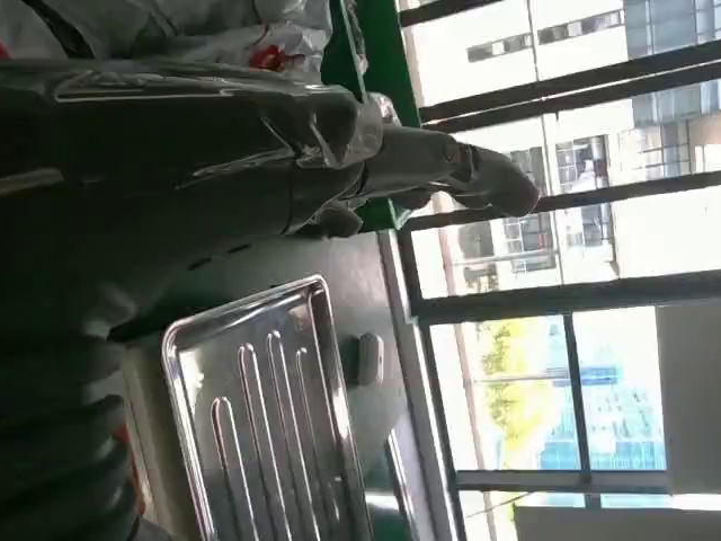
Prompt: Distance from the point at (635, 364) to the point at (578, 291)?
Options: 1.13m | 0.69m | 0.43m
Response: 0.43m

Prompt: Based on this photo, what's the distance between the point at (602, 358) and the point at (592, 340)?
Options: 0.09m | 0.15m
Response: 0.09m

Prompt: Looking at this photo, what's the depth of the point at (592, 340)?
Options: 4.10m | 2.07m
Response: 2.07m

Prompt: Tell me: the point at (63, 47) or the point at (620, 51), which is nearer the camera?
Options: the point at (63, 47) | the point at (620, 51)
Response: the point at (63, 47)

